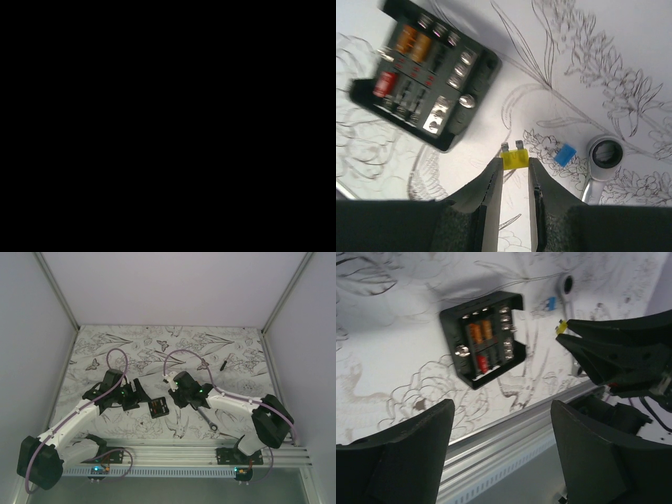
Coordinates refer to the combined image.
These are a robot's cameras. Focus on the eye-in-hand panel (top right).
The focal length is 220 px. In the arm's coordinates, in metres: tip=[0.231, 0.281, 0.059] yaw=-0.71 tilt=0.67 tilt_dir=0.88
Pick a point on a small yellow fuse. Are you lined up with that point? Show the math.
Small yellow fuse: at (515, 160)
Where the gripper would land, going straight down: (509, 163)
Error right in the image ≈ 0.004 m
Error up in the image ≈ 0.003 m
Image right, in the arm's axes = (cos(yaw), sin(yaw)) = (cos(-0.71), sin(-0.71)) = (0.758, -0.652)
Image up, in the arm's axes = (-sin(yaw), cos(yaw)) = (0.652, 0.758)
Move = error right × image right + error up × image up = 0.004 × (0.758, -0.652) + 0.003 × (0.652, 0.758) = (0.005, 0.000) m
Goal = tip + move = (0.231, 0.281) + (0.005, 0.000) = (0.236, 0.281) m
Distance to move = √(0.005² + 0.000²) = 0.005 m
Lined up (within 0.02 m)? 0.005 < 0.02, so yes
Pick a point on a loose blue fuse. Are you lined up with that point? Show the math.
Loose blue fuse: at (564, 154)
Where the gripper would land, going straight down: (509, 163)
Error right in the image ≈ 0.048 m
Error up in the image ≈ -0.009 m (measured parallel to the ground, though from here the point appears above the landing spot)
Image right, in the arm's axes = (cos(yaw), sin(yaw)) = (cos(-0.71), sin(-0.71)) = (0.758, -0.652)
Image up, in the arm's axes = (-sin(yaw), cos(yaw)) = (0.652, 0.758)
Move = error right × image right + error up × image up = 0.048 × (0.758, -0.652) + (-0.009) × (0.652, 0.758) = (0.031, -0.038) m
Goal = tip + move = (0.231, 0.281) + (0.031, -0.038) = (0.262, 0.243) m
Distance to move = √(0.031² + (-0.038)²) = 0.049 m
Lined up (within 0.02 m)? 0.049 ≥ 0.02, so no
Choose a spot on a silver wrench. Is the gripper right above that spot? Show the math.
Silver wrench: at (605, 153)
Where the gripper would land, going straight down: (509, 163)
Error right in the image ≈ 0.084 m
Error up in the image ≈ -0.008 m (measured parallel to the ground, though from here the point appears above the landing spot)
Image right, in the arm's axes = (cos(yaw), sin(yaw)) = (cos(-0.71), sin(-0.71)) = (0.758, -0.652)
Image up, in the arm's axes = (-sin(yaw), cos(yaw)) = (0.652, 0.758)
Move = error right × image right + error up × image up = 0.084 × (0.758, -0.652) + (-0.008) × (0.652, 0.758) = (0.058, -0.061) m
Goal = tip + move = (0.231, 0.281) + (0.058, -0.061) = (0.289, 0.220) m
Distance to move = √(0.058² + (-0.061)²) = 0.084 m
Lined up (within 0.02 m)? 0.084 ≥ 0.02, so no
